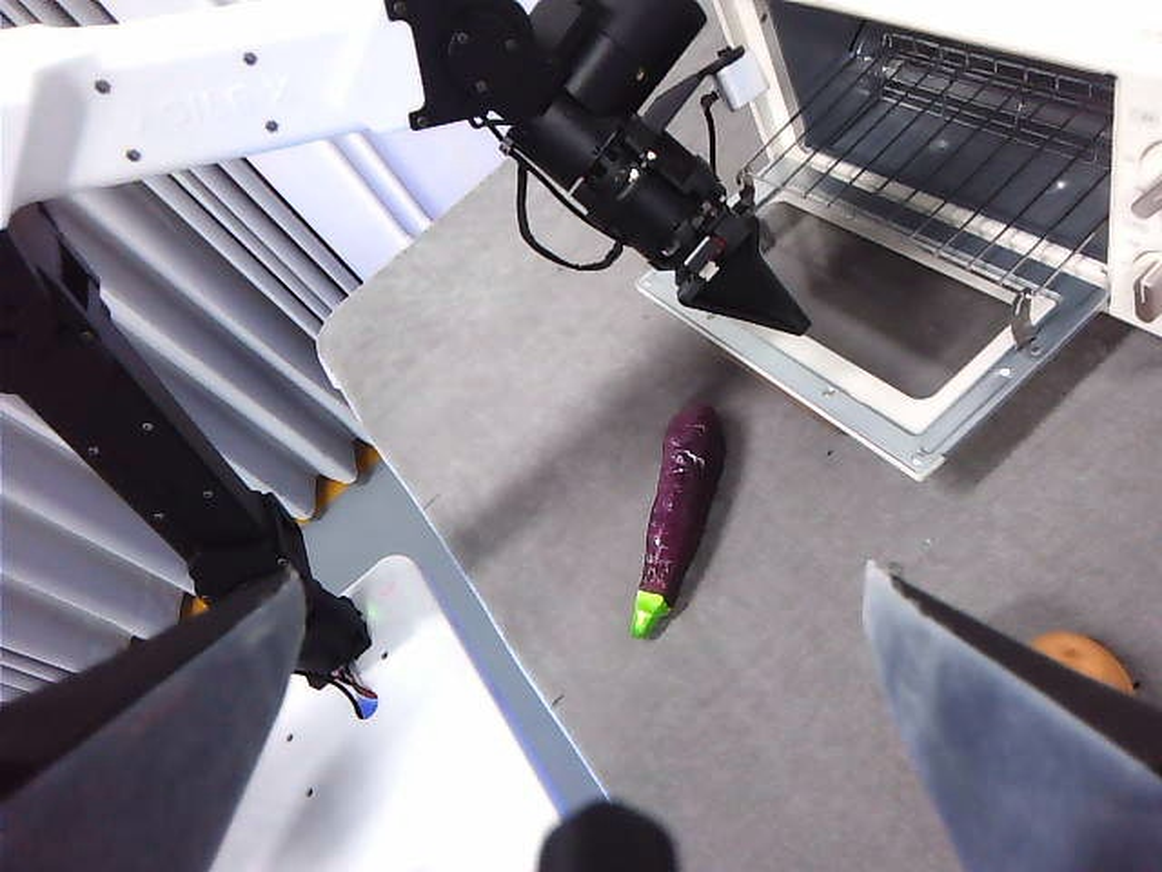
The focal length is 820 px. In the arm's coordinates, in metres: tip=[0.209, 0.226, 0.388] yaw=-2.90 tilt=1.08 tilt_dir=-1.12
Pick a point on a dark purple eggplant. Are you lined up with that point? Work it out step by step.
Dark purple eggplant: pixel (681, 504)
Spot straight below the gripper: below the image
Offset right in the image ≈ -0.066 m
Offset up in the image ≈ 0.241 m
Image right, in the arm's axes = (cos(yaw), sin(yaw)) = (cos(-2.90), sin(-2.90)) = (-0.971, -0.239)
Image up, in the arm's axes = (-sin(yaw), cos(yaw)) = (0.239, -0.971)
Move = offset right · image right + offset up · image up = -0.066 · (-0.971, -0.239) + 0.241 · (0.239, -0.971) = (0.122, -0.218) m
Target = tip + move = (0.209, 0.226) + (0.122, -0.218) = (0.331, 0.008) m
Length of the move = √(0.122² + (-0.218)²) = 0.250 m
Lined up (within 0.02 m)? 0.250 ≥ 0.02, so no
